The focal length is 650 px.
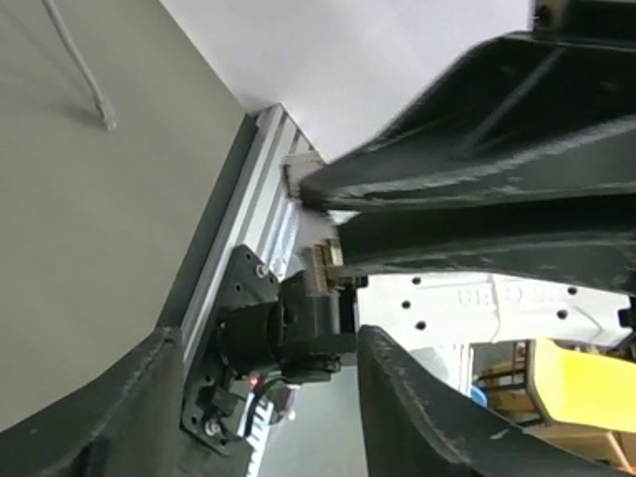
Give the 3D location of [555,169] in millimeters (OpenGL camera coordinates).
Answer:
(52, 15, -147)

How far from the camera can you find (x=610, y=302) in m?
0.47

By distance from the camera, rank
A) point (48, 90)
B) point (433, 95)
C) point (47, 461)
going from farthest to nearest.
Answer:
point (48, 90) > point (433, 95) > point (47, 461)

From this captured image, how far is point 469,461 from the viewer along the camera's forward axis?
0.242 ft

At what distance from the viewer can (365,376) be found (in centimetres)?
13.3

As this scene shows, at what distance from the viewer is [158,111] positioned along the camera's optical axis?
1.958 feet

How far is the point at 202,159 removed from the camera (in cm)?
63.9

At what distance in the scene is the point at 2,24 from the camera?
1.529 ft

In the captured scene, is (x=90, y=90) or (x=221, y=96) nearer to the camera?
(x=90, y=90)

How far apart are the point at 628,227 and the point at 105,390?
0.397ft

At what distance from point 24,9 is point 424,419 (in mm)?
506

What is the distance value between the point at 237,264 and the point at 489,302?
0.808ft

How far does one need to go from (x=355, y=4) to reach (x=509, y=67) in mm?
501

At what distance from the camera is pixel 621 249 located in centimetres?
15.6

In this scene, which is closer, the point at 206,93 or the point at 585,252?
the point at 585,252

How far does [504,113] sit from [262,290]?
1.632ft

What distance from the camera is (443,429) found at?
87 mm

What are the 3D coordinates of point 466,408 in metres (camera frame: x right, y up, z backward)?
(0.022, -0.025, -0.097)

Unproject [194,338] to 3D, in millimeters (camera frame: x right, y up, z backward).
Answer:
(-108, -87, -556)

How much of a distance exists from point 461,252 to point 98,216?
1.345ft

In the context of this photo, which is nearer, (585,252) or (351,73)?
(585,252)

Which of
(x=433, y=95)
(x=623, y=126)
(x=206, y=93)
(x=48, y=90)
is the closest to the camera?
(x=623, y=126)

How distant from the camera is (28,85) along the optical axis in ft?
1.56
